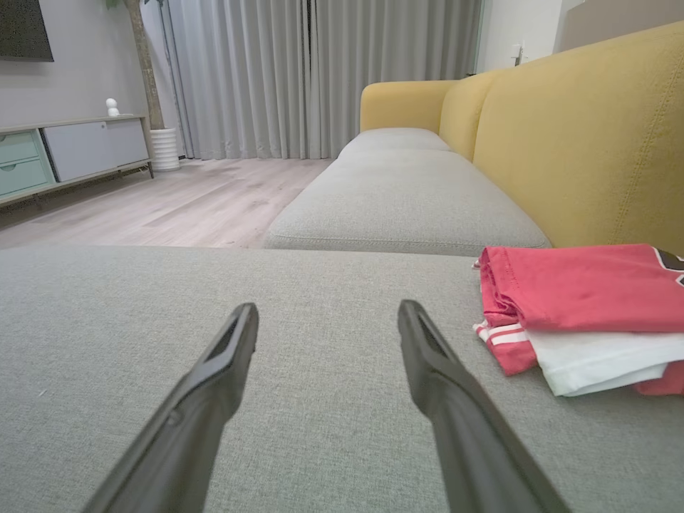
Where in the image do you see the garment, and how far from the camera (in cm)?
[608,314], 24.5 cm

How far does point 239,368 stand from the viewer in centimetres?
8.2

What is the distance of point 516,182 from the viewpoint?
0.966 metres

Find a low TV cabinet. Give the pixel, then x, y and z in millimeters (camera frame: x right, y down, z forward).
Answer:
(2, 171), at (-1782, -454, 1735)

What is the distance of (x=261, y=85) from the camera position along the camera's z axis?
3588mm

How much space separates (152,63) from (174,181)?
1403mm

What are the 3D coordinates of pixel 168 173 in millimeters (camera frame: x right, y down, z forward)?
(-1571, -751, 3154)

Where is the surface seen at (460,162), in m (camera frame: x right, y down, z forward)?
(0.410, -0.323, 1.271)

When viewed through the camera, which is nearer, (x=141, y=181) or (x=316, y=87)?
(x=141, y=181)

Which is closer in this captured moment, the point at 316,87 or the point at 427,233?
the point at 427,233

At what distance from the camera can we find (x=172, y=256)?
1.519 ft

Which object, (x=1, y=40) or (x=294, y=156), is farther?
(x=294, y=156)

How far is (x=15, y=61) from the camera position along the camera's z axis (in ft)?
6.840

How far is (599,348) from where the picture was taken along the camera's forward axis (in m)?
0.232

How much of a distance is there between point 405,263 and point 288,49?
11.939ft

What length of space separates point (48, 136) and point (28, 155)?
0.173 metres

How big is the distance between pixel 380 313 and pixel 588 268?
174mm

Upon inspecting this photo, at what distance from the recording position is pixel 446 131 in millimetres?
2279

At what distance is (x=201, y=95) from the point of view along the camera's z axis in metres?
3.683
